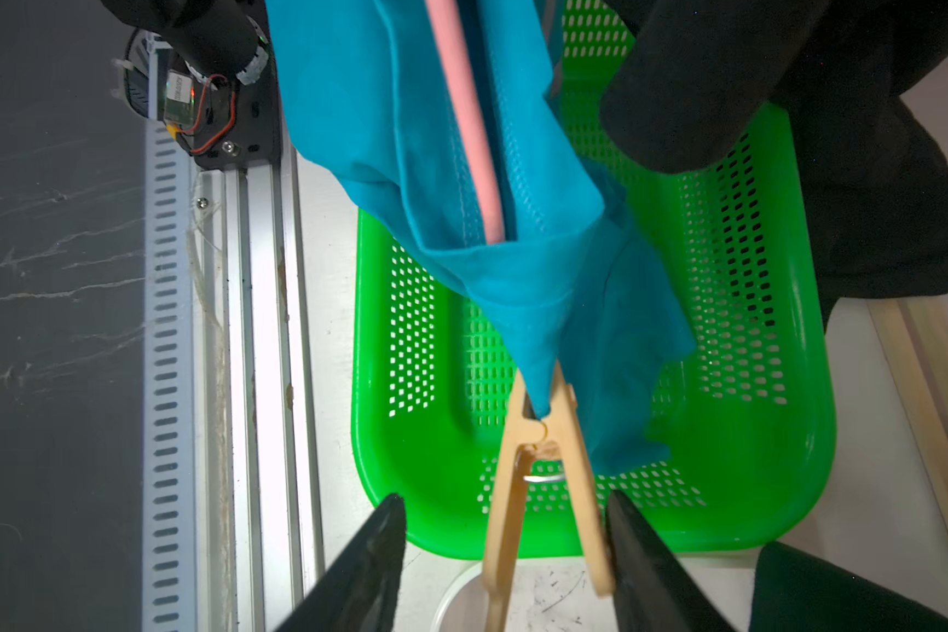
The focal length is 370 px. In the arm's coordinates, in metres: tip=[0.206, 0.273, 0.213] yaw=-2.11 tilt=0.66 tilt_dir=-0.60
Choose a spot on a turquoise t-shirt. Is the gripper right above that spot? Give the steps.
Turquoise t-shirt: at (398, 117)
Spot straight below the gripper: (509, 508)
Offset right in the picture ≈ -0.030 m
Offset up in the picture ≈ 0.091 m
Picture right, in the arm's axes = (cos(yaw), sin(yaw)) = (cos(-2.11), sin(-2.11)) = (-0.513, -0.858)
Picture up, in the arm's axes = (-sin(yaw), cos(yaw)) = (0.858, -0.513)
Move = offset right × picture right + offset up × picture up = -0.030 × (-0.513, -0.858) + 0.091 × (0.858, -0.513) = (0.093, -0.021) m
Target = tip + move = (0.206, 0.273) + (0.093, -0.021) = (0.299, 0.252) m
Distance to move = √(0.093² + (-0.021)²) = 0.095 m
Lined up (within 0.02 m)? 0.095 ≥ 0.02, so no
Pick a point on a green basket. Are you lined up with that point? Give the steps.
Green basket: at (739, 430)
Spot straight below the gripper: (509, 508)
Offset right in the picture ≈ 0.160 m
Offset up in the picture ≈ 0.003 m
Picture right, in the arm's axes = (cos(yaw), sin(yaw)) = (cos(-2.11), sin(-2.11)) = (-0.513, -0.858)
Picture up, in the arm's axes = (-sin(yaw), cos(yaw)) = (0.858, -0.513)
Move = offset right × picture right + offset up × picture up = 0.160 × (-0.513, -0.858) + 0.003 × (0.858, -0.513) = (-0.080, -0.139) m
Target = tip + move = (0.206, 0.273) + (-0.080, -0.139) = (0.126, 0.134) m
Distance to move = √((-0.080)² + (-0.139)²) = 0.160 m
Lined up (within 0.02 m)? 0.160 ≥ 0.02, so no
